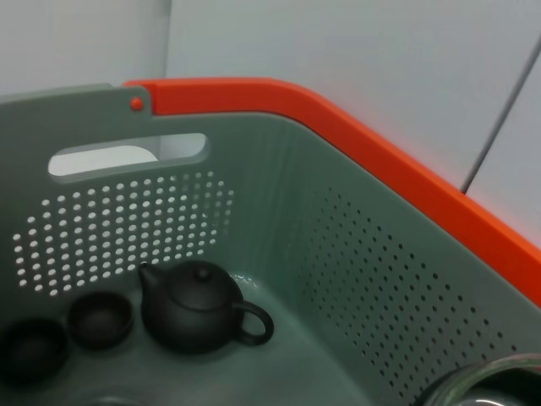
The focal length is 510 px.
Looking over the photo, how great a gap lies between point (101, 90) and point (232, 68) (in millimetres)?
208

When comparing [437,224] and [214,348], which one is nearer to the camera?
[437,224]

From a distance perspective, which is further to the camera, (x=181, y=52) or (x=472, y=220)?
(x=181, y=52)

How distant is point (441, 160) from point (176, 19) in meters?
0.377

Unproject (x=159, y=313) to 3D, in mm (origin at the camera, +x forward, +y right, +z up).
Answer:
(385, -87, -80)

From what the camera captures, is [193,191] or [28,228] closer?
[28,228]

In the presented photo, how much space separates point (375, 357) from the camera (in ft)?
1.291

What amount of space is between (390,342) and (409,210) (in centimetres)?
10.5

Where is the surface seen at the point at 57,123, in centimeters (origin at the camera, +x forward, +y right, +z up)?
(31.2, -13.1, 5.0)

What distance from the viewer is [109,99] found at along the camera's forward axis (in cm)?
32.7

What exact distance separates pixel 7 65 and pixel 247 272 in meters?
0.351

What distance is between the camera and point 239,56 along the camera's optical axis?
497mm

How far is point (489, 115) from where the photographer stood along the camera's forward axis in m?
0.300

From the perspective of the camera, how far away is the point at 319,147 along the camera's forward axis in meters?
0.393

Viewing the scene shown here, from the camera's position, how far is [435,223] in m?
0.327

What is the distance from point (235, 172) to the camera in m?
0.423

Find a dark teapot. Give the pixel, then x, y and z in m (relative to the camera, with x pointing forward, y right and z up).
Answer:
(199, 307), at (0.380, -0.057, -0.075)

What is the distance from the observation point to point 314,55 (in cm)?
41.5
